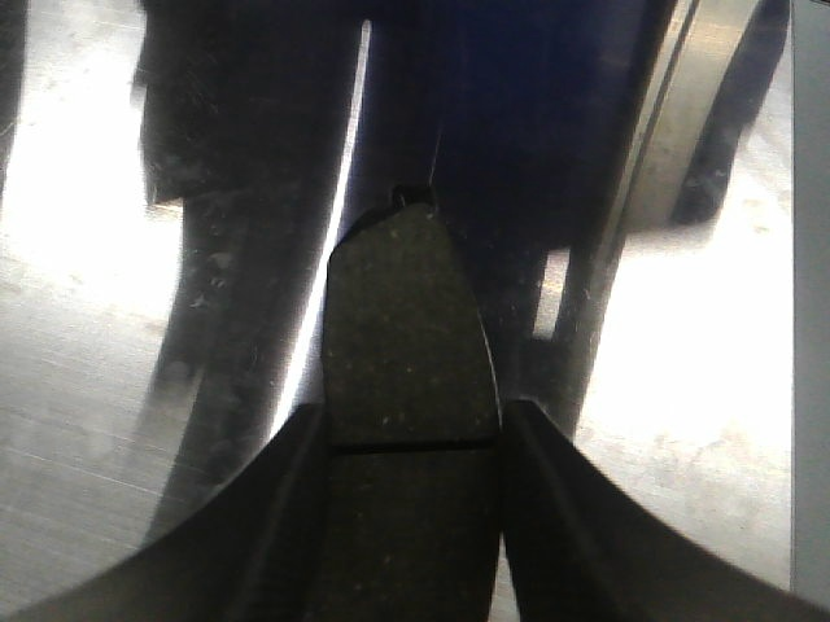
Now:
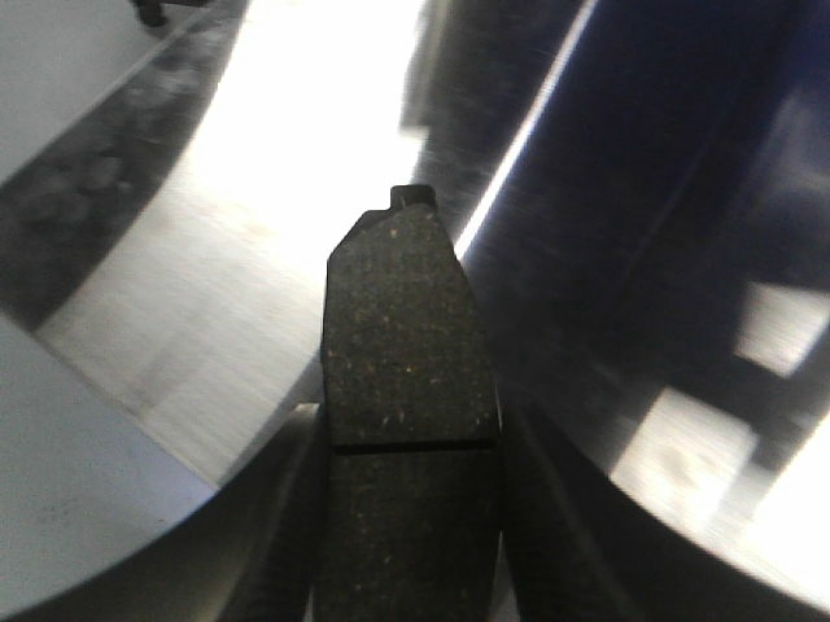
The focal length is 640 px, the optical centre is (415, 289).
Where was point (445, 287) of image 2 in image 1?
moved
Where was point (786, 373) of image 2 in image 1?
hidden
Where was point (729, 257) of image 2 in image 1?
[297, 205]
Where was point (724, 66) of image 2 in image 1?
[279, 41]
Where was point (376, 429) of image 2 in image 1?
moved
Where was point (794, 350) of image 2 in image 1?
hidden
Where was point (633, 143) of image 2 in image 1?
[203, 126]
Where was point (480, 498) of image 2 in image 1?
moved
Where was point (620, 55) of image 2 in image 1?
[184, 50]
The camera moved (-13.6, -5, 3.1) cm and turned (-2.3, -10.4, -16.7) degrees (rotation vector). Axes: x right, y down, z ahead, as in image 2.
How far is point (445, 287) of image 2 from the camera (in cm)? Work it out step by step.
Same point in image 1: it moved, so can't triangulate
Depth ≈ 13.7 cm
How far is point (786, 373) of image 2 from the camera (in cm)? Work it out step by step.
Same point in image 1: hidden, so can't triangulate
Depth ≈ 28.2 cm
